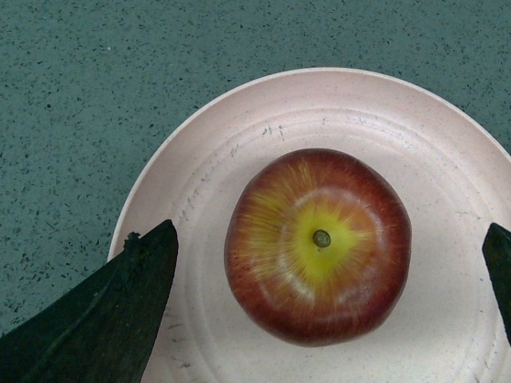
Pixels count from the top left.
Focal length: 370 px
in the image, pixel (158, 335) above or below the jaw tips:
below
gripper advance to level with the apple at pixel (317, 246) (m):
0.022
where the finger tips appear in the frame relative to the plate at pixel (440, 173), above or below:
below
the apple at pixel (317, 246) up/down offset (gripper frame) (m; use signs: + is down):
0.024
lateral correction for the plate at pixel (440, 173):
right
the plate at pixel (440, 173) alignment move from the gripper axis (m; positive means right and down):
[0.078, 0.045]
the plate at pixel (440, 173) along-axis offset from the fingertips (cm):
10.8
